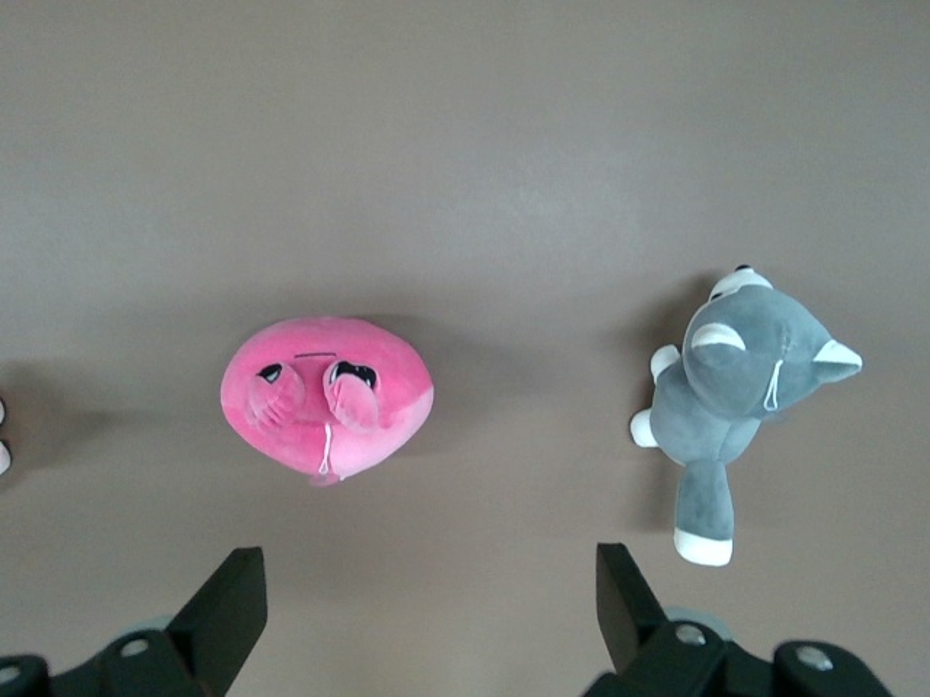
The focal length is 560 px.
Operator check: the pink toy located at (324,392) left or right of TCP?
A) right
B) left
B) left
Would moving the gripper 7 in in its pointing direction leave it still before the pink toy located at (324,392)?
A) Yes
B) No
A) Yes
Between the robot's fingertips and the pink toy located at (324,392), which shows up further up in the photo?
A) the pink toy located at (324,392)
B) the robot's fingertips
A) the pink toy located at (324,392)
